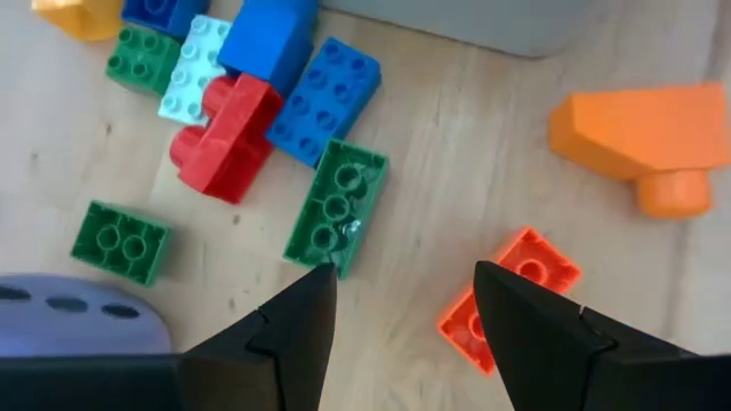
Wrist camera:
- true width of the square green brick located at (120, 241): 3.1 centimetres
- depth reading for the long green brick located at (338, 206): 18.0 centimetres
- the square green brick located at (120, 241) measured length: 4.7 centimetres
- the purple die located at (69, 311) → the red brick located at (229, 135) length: 10.5 centimetres
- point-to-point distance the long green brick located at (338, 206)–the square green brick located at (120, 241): 11.5 centimetres
